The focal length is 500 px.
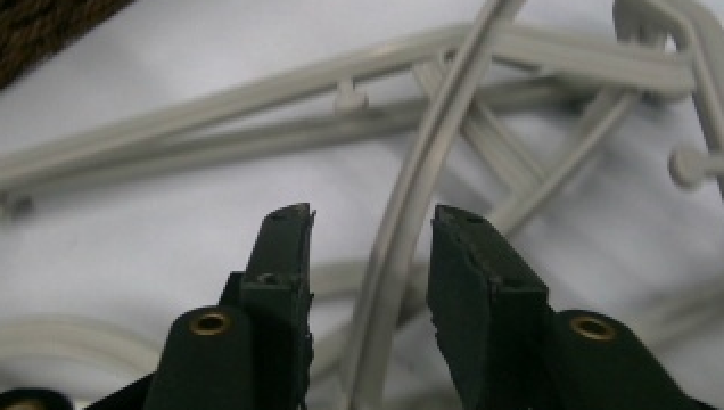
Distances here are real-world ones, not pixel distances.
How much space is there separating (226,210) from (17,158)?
3.49 inches

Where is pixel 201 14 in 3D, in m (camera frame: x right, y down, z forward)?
(-0.071, -0.084, 0.214)

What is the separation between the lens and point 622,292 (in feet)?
0.476

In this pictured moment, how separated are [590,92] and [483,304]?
13.1 centimetres

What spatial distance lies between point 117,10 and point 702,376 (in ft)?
0.826

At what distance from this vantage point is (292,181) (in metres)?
0.170

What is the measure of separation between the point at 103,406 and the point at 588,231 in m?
0.139

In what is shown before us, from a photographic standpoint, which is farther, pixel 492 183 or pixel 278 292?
pixel 492 183

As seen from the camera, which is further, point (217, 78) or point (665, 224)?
point (217, 78)

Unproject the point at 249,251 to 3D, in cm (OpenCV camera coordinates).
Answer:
(-3.7, 1.5, 15.9)

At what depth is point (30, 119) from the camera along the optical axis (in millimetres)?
193

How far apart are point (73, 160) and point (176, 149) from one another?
39 mm

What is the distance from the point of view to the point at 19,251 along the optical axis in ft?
0.544

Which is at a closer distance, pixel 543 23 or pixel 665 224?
pixel 665 224

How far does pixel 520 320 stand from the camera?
73 millimetres

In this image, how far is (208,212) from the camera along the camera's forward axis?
167 mm

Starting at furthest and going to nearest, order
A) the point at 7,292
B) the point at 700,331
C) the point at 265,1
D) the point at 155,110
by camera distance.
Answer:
the point at 265,1, the point at 155,110, the point at 7,292, the point at 700,331

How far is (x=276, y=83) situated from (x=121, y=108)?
0.215 ft

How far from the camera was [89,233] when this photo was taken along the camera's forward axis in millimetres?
167

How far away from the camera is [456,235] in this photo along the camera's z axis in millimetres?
89

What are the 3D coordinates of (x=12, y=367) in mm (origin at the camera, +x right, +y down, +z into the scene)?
(-109, 51, 145)

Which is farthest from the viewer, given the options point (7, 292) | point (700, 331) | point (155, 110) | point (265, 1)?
point (265, 1)

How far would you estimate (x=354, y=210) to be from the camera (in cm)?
16.3
